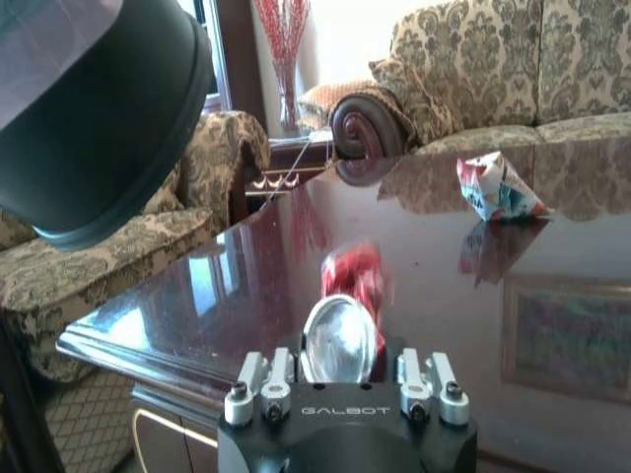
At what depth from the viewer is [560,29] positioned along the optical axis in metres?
1.492

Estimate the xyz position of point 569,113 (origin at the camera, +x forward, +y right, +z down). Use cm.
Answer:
(148.4, 116.6, -44.7)

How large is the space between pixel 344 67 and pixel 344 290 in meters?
2.284

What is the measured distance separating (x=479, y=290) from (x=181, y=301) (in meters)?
0.310

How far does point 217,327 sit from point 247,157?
0.927m

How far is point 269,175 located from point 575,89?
151.8cm

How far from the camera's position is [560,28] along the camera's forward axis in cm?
149.2

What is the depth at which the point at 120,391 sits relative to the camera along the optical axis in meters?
0.814

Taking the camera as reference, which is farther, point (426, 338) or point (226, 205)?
point (226, 205)

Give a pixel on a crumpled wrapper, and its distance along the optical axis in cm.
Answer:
[499,186], 38.7 cm

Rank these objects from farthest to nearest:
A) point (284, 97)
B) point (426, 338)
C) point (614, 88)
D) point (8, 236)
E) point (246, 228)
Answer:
1. point (284, 97)
2. point (614, 88)
3. point (8, 236)
4. point (246, 228)
5. point (426, 338)

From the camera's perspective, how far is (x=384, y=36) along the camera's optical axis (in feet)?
6.978

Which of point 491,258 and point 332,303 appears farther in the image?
point 491,258

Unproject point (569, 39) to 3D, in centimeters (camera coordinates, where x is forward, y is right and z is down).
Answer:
(147.6, 115.8, -70.1)

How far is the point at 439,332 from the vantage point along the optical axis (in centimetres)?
24.4

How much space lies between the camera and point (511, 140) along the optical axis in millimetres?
1189

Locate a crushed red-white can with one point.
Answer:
(345, 297)

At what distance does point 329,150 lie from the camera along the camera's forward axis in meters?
1.580

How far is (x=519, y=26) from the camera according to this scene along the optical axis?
1560 millimetres
